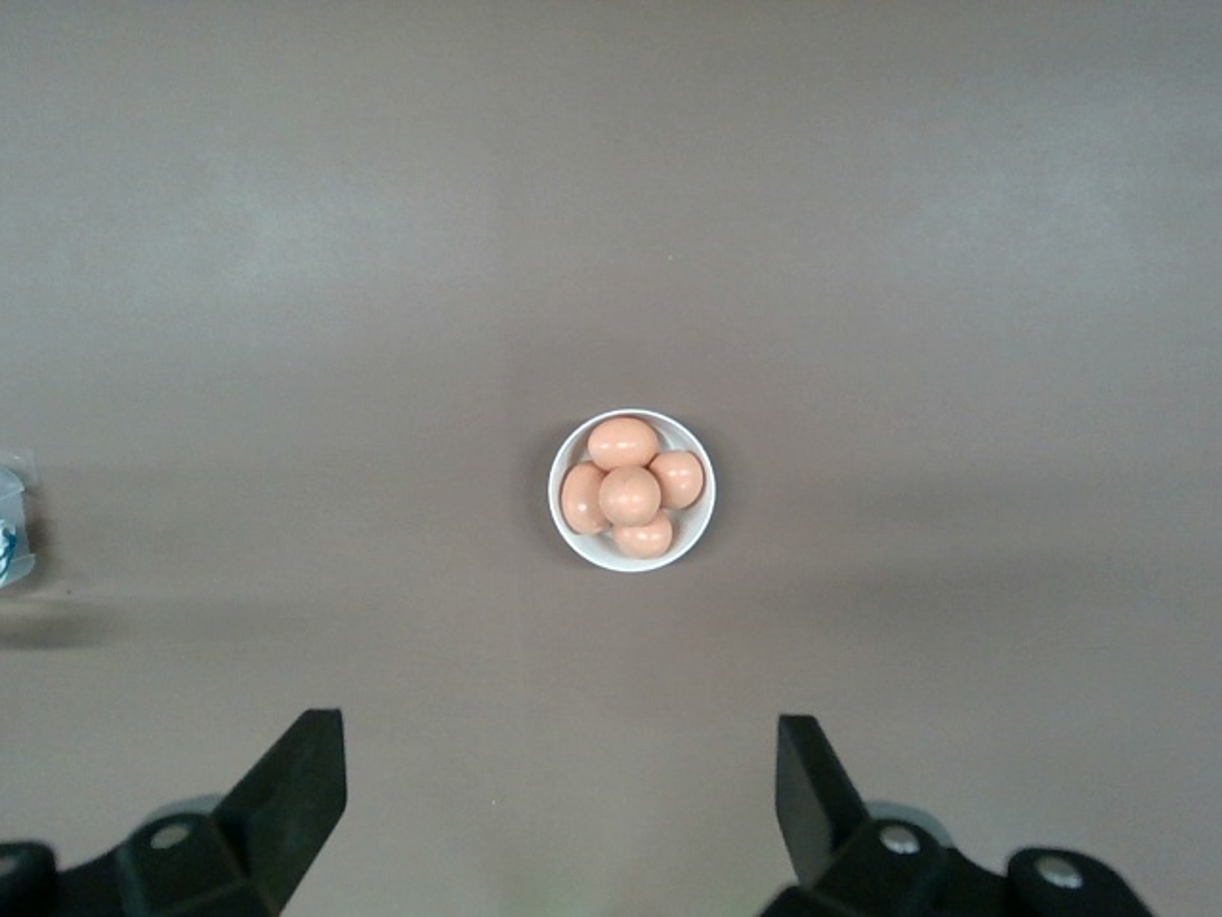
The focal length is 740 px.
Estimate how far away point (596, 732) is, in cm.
61.2
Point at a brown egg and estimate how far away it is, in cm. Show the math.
Location: (631, 495)
Edge pixels: (598, 495), (659, 495)
Apparent size = 659 - 598 = 61 px
Real size ≈ 4.3 cm
Distance = focal length · real size / apparent size = 740 · 4.3 / 61 = 52.2 cm
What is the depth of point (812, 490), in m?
0.573
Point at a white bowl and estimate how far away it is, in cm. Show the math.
Location: (690, 520)
Edge pixels: (548, 490), (715, 490)
Apparent size = 715 - 548 = 167 px
Real size ≈ 12.1 cm
Distance = focal length · real size / apparent size = 740 · 12.1 / 167 = 53.6 cm
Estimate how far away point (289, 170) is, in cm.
53.3
